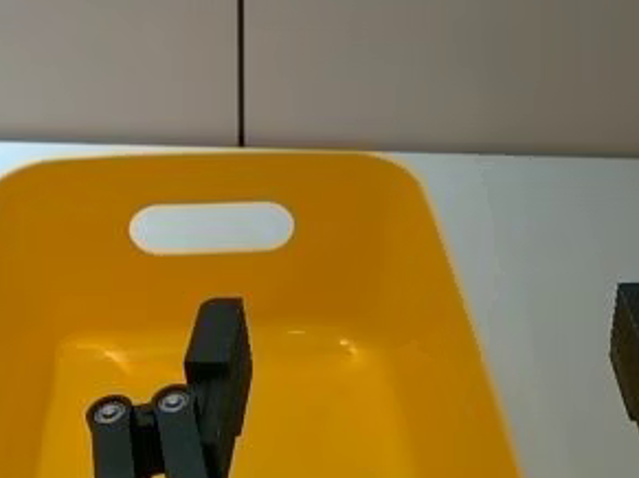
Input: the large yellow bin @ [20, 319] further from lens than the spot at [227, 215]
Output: no
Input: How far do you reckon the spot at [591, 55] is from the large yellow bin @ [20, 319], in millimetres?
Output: approx. 407 mm
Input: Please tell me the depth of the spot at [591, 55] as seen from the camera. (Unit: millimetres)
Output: approx. 589 mm
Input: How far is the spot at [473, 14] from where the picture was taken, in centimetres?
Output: approx. 56.6 cm
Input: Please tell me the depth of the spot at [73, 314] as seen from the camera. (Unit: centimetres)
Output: approx. 46.6 cm
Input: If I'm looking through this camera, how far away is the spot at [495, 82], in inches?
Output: approx. 23.9 in
